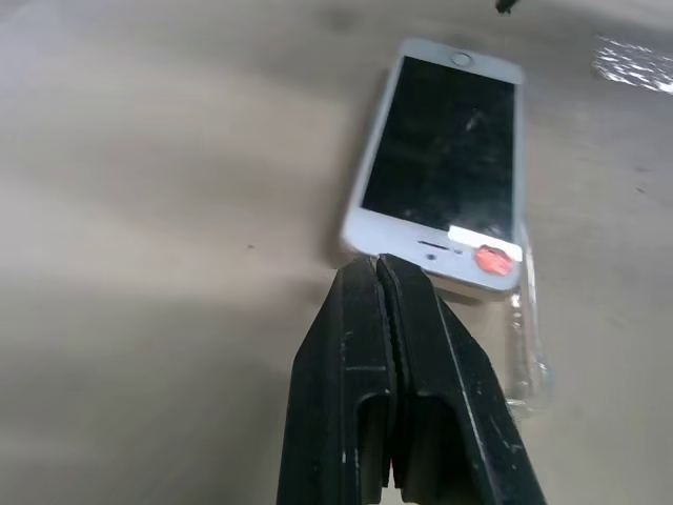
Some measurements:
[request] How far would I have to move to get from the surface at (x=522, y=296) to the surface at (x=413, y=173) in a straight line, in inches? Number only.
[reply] 2.1
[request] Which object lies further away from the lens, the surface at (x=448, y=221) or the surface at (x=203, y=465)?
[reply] surface at (x=448, y=221)
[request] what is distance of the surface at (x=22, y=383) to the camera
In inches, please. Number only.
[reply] 3.8
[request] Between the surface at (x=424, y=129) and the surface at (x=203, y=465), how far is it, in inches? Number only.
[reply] 5.1
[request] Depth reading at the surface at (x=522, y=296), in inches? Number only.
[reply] 5.0
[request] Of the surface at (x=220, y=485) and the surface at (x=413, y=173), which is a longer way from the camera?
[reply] surface at (x=413, y=173)
